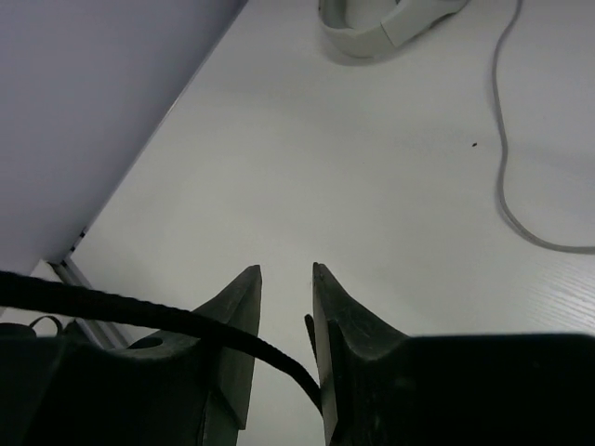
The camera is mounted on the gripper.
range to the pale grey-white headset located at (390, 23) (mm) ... 407
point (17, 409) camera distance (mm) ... 30
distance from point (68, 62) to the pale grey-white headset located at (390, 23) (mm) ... 498
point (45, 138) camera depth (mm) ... 587
